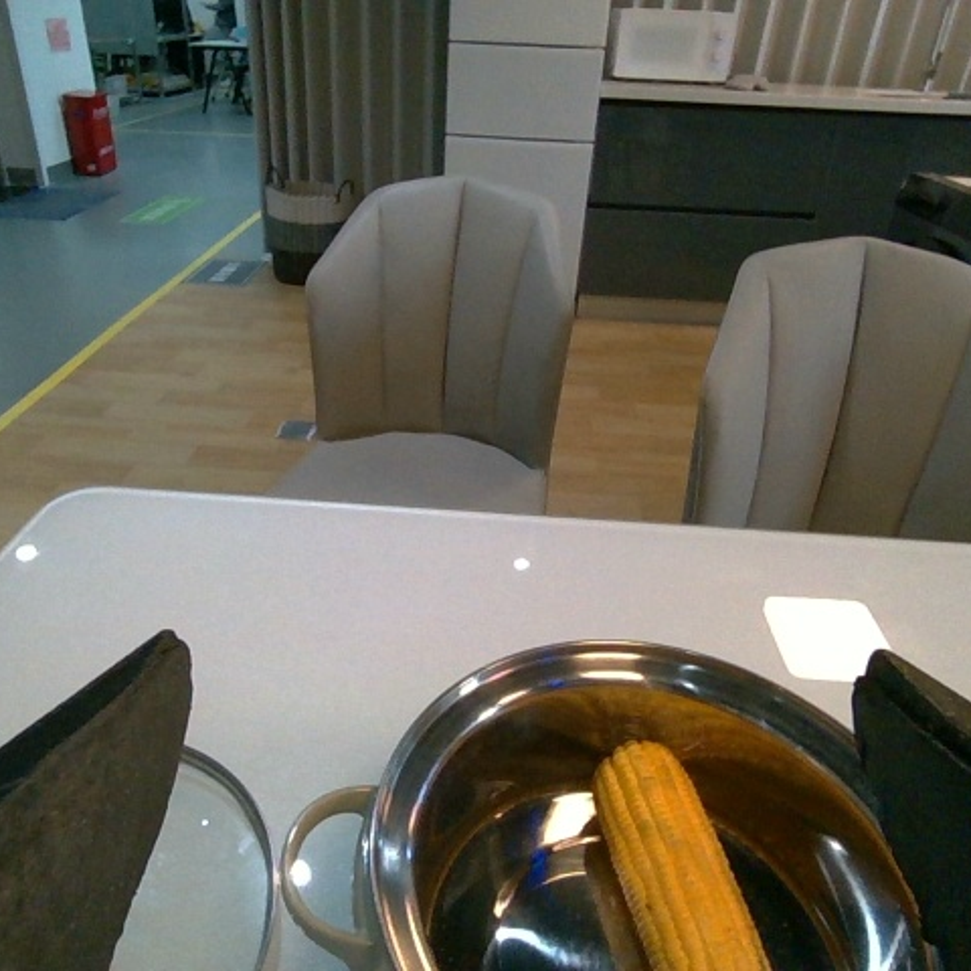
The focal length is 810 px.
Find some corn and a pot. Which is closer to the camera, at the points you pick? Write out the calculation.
Corn: at (682, 895), depth ≈ 35.9 cm
Pot: at (484, 870), depth ≈ 40.5 cm
Depths: 35.9 < 40.5
Closer: corn
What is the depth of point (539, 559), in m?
0.736
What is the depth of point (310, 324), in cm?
144.6
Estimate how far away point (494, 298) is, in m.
1.448
